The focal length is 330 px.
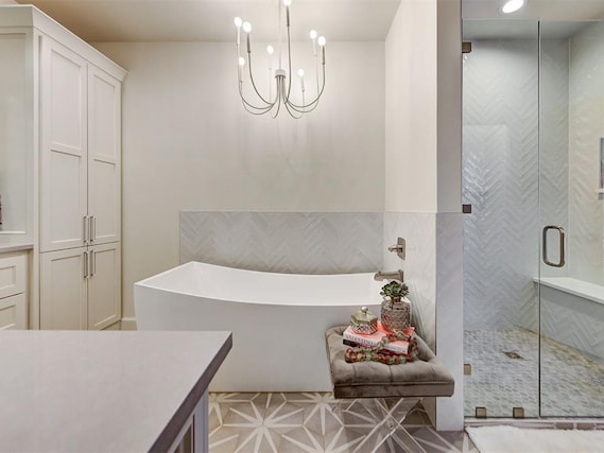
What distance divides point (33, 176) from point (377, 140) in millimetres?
2583

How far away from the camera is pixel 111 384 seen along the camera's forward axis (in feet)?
1.48

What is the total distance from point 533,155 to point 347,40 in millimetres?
1777

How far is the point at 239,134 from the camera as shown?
116 inches

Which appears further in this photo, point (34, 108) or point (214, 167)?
point (214, 167)

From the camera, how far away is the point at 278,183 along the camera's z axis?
294cm

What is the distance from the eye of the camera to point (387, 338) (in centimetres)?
158

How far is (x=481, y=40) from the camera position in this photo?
6.67 feet

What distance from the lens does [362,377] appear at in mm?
1399

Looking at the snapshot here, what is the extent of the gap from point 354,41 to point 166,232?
241cm

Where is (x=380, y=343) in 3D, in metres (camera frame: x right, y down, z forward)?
(0.38, 0.56, 1.57)

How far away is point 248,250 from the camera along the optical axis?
9.65 ft

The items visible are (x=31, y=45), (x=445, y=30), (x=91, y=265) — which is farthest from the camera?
(x=91, y=265)

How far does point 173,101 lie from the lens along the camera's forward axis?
2.96 meters

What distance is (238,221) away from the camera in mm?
2943

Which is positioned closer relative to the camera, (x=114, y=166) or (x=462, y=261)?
(x=462, y=261)

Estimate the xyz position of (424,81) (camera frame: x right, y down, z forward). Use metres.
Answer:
(0.73, -0.86, 1.94)

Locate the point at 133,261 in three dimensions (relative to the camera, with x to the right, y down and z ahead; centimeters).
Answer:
(-155, 32, 297)

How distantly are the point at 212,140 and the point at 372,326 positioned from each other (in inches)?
85.0

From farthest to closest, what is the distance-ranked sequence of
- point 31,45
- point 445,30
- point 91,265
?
point 91,265 > point 31,45 > point 445,30

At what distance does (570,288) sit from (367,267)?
1.44 meters

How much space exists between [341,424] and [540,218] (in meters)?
1.90

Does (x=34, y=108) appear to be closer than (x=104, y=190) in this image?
Yes
